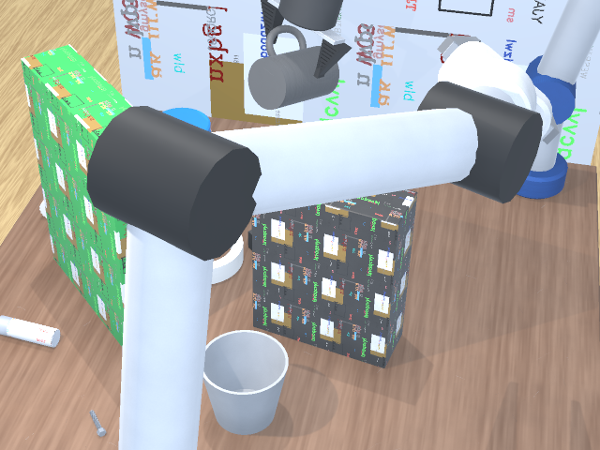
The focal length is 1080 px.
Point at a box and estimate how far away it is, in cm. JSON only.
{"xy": [336, 274], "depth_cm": 112.9}
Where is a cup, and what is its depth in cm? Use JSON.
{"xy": [244, 373], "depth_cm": 114.3}
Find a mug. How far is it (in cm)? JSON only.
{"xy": [289, 74], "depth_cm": 138.0}
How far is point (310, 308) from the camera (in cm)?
117.5
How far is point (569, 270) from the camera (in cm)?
131.9
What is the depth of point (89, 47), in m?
3.010
